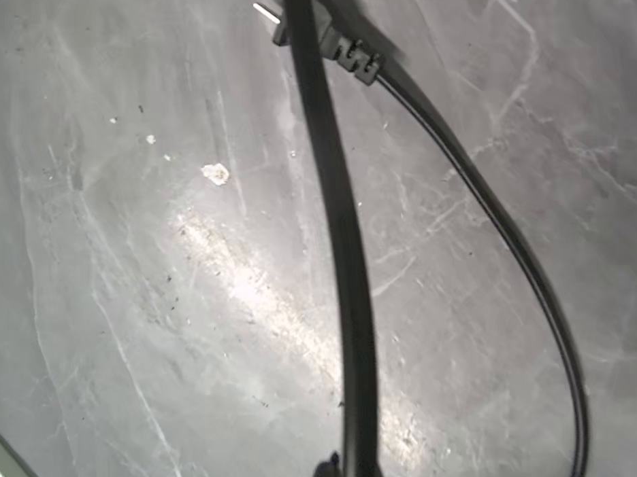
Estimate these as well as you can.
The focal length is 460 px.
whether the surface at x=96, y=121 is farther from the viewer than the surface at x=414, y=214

Yes

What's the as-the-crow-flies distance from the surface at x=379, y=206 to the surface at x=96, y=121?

Roughly 14.4 centimeters

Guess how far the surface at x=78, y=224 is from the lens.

Roughly 23.6 centimeters

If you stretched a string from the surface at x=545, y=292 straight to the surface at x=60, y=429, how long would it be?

Roughly 25.2 centimeters

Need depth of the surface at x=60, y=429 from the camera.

Roughly 25.4 centimeters

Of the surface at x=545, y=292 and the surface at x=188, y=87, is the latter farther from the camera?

Yes

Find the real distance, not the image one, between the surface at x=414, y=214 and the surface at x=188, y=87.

Roughly 11.6 centimeters

